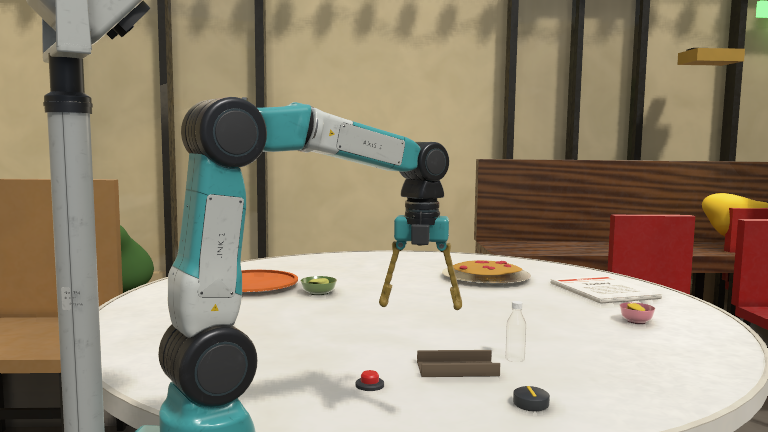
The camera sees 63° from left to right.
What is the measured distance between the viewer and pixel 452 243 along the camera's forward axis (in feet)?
15.523

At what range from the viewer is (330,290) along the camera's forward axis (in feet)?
7.795

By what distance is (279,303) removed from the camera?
225.0cm

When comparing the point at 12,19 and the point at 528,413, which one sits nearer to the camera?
the point at 528,413

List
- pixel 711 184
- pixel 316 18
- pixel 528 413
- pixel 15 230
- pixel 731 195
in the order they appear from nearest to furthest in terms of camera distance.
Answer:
1. pixel 528 413
2. pixel 15 230
3. pixel 731 195
4. pixel 711 184
5. pixel 316 18

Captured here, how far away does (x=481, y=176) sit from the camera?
160.44 inches

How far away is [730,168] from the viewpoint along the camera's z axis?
4.156m

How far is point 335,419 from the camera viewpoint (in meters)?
1.324

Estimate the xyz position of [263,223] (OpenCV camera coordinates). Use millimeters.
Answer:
(-870, 54, 4508)

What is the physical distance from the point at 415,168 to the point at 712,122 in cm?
439.8

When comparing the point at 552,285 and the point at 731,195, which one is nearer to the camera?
the point at 552,285

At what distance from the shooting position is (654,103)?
15.360 feet

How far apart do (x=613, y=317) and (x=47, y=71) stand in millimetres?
4150

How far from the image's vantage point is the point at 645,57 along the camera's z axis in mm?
4506

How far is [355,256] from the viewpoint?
3170 millimetres

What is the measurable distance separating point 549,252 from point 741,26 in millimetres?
2379

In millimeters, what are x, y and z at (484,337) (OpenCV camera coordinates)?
(304, 367, 1887)

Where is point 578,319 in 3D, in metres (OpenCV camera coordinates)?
(0.650, 0.346, 2.089)

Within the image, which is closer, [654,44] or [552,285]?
[552,285]

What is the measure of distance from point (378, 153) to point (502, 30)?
12.533 ft

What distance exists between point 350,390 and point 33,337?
1703 mm

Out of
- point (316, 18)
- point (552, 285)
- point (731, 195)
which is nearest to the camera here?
point (552, 285)

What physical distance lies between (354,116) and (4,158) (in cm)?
253.0
